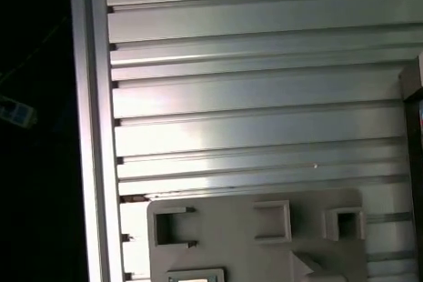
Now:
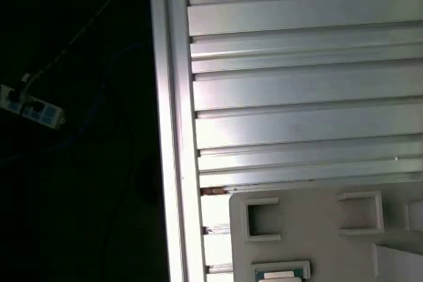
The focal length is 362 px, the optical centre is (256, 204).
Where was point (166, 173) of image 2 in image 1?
[87, 180]
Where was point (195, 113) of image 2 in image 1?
[115, 120]
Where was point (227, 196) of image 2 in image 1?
[146, 204]
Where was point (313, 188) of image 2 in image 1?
[231, 196]
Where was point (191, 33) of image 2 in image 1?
[112, 40]
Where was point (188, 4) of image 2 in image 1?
[110, 10]
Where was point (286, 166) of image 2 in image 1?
[205, 173]
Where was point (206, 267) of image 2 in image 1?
[127, 275]
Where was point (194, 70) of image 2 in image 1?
[114, 77]
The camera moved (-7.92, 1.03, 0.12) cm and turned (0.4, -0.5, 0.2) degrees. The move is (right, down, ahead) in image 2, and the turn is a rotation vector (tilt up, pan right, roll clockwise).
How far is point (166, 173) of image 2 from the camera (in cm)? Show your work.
Match in image 1: (87, 180)
Lens distortion: small
Without the rotation = (87, 180) rotated by (-0.4, 0.5, -0.2) degrees = (91, 183)
Parallax in x = 91 − 166 = -75 px
Pixels from centre = 91 − 256 = -165 px
Depth = (focal length × move right − pixels from centre × move ahead) / parallax = (362 × (-7.92) − (-165) × 0.12) / (-75) = (-2867.04 − (-19.8)) / (-75) = -2847.24 / (-75) = 38.0 cm
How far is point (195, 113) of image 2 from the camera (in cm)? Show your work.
Match in image 1: (115, 120)
Lens distortion: small
Without the rotation = (115, 120) rotated by (-0.4, 0.5, -0.2) degrees = (119, 123)
Parallax in x = 119 − 195 = -76 px
Pixels from centre = 119 − 256 = -137 px
Depth = (focal length × move right − pixels from centre × move ahead) / parallax = (362 × (-7.92) − (-137) × 0.12) / (-76) = (-2867.04 − (-16.44)) / (-76) = -2850.6 / (-76) = 37.5 cm
